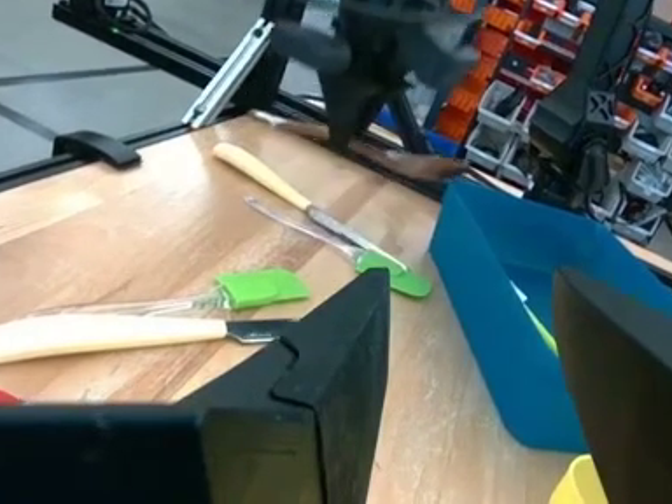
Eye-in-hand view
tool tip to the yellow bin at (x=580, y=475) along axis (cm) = 9.6
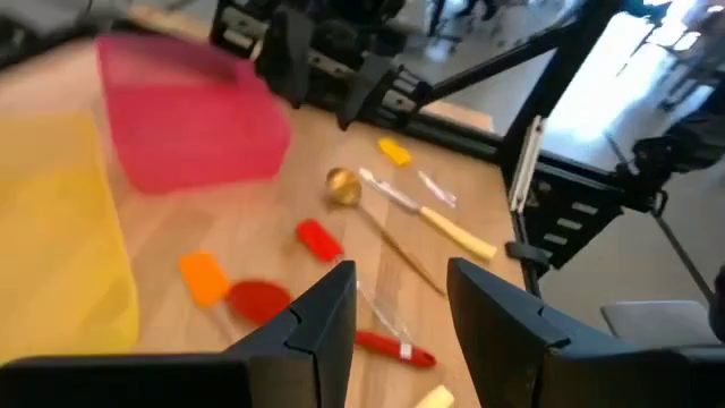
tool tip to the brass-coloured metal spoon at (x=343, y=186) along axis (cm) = 35.5
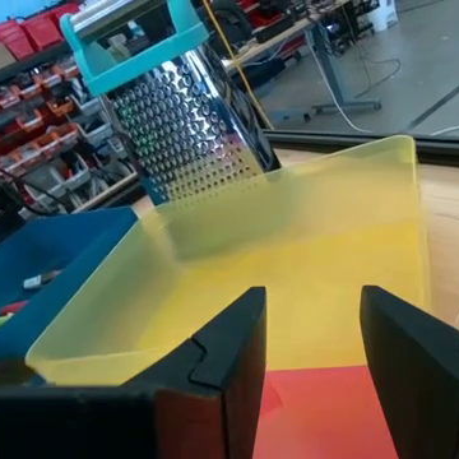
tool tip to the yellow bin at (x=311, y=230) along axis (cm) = 24.8
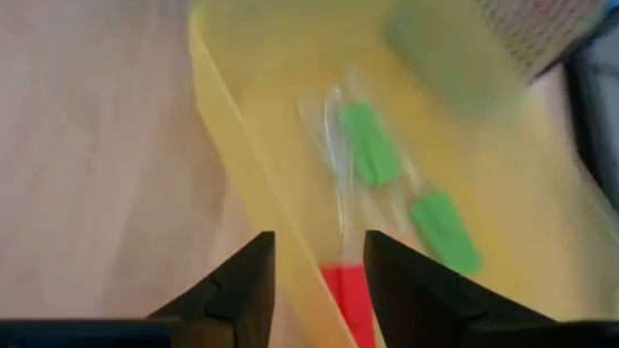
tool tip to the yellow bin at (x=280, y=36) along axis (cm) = 14.2
